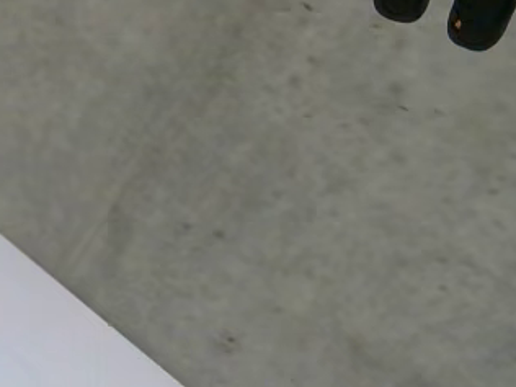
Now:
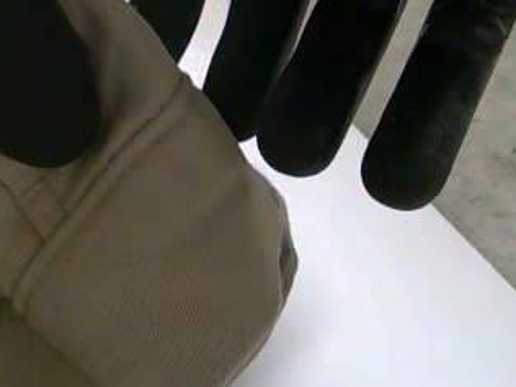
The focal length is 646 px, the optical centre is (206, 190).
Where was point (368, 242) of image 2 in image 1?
out of view
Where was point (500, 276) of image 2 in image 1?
out of view
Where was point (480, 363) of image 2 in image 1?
out of view
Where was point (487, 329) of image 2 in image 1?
out of view
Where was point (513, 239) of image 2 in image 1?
out of view
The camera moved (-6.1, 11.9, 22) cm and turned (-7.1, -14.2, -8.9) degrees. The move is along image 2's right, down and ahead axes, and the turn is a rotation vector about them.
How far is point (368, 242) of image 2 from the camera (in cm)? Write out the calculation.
In image 1: out of view, so can't triangulate
Depth ≈ 44.4 cm
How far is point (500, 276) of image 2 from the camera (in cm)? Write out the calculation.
In image 1: out of view, so can't triangulate
Depth ≈ 50.4 cm
